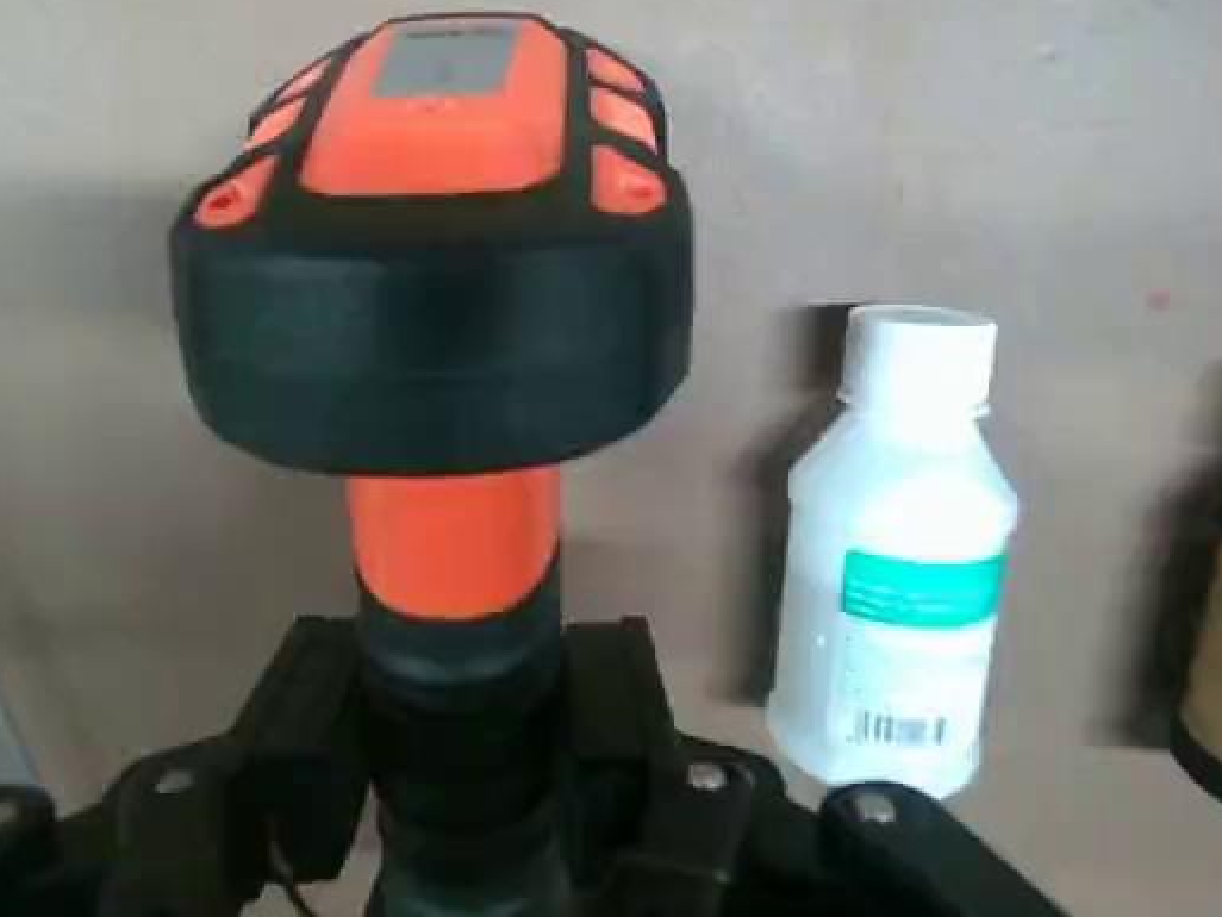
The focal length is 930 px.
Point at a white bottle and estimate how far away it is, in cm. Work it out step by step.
Pixel: (906, 508)
Opposite edges: (790, 536), (1003, 560)
Size in pixels = √((1003 − 790)² + (560 − 536)²) = 214 px
Actual size ≈ 4.1 cm
Depth = focal length × actual size / size in pixels = 930 × 4.1 / 214 = 17.8 cm
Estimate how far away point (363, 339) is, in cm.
8.2
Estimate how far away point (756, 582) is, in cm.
22.5
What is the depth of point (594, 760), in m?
0.11
